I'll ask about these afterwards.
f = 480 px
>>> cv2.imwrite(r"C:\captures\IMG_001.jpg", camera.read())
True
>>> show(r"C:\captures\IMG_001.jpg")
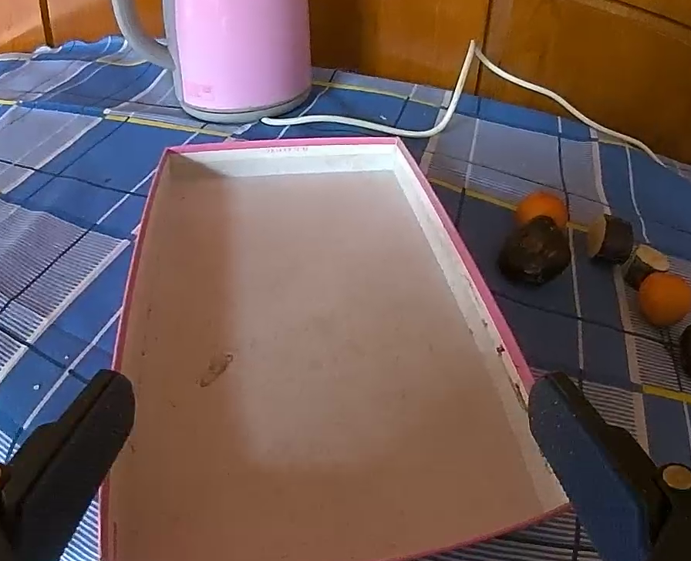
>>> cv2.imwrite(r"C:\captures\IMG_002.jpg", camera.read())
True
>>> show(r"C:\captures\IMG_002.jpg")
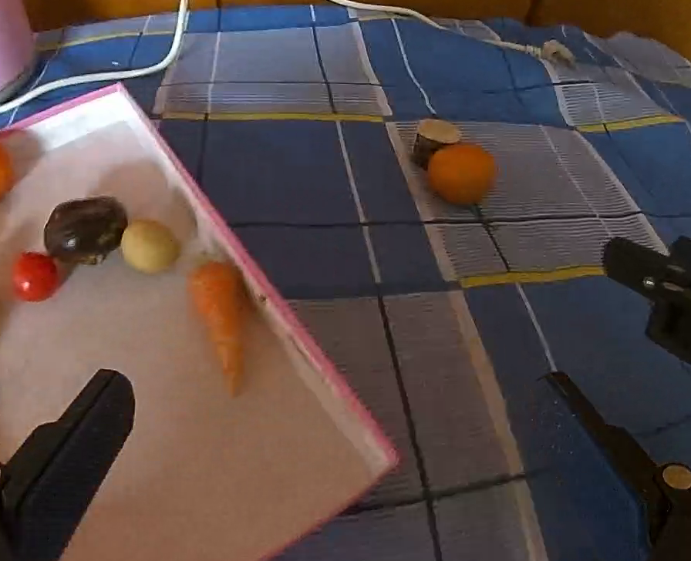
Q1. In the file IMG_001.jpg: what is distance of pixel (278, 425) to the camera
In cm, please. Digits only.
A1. 21.5

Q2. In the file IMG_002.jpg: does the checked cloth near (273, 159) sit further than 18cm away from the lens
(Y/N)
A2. Y

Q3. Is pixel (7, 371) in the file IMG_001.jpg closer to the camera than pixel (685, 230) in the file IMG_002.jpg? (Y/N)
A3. Y

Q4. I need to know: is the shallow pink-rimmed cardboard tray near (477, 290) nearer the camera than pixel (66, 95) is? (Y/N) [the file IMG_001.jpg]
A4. Y

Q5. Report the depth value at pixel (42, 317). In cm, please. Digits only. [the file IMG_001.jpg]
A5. 24.6

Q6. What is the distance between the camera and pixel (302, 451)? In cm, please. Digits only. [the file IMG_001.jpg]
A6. 20.6

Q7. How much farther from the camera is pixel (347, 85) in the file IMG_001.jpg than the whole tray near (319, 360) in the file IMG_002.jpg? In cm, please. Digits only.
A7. 33.0

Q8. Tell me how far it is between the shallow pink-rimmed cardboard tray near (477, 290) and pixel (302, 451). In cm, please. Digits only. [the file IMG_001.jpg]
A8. 12.5

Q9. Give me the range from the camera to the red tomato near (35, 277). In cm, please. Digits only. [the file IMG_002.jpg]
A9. 19.4

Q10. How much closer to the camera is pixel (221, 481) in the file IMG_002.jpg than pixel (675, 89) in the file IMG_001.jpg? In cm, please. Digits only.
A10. 27.1

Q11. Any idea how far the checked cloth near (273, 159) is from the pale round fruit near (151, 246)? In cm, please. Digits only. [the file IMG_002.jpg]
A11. 11.5

